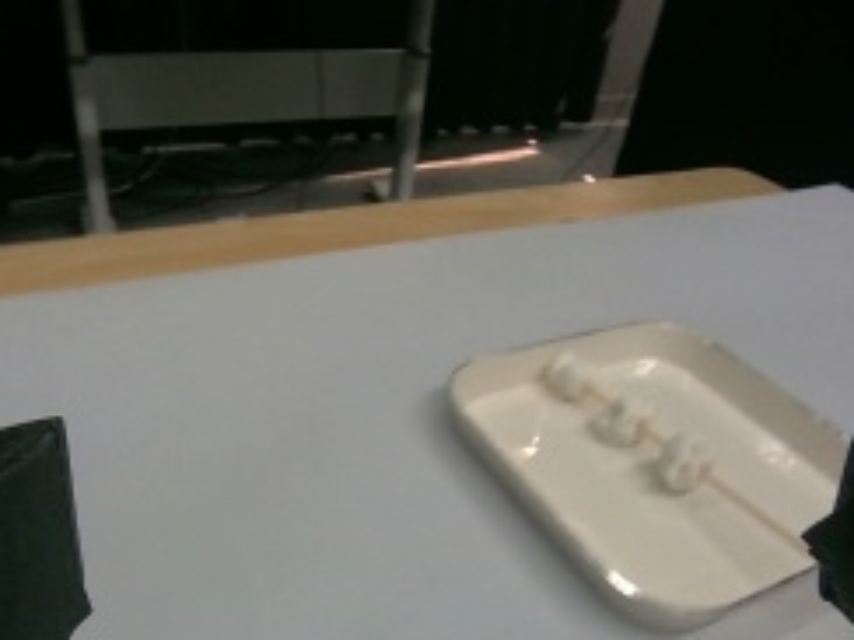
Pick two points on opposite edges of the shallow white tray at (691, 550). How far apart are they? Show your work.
Real size ≈ 14.1 cm
Edge pixels: (570, 341), (783, 582)
Size in pixels = sqrt((783 - 570)^2 + (582 - 341)^2) = 322 px
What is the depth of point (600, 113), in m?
2.509
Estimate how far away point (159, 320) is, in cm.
37.2
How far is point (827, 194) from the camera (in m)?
0.605
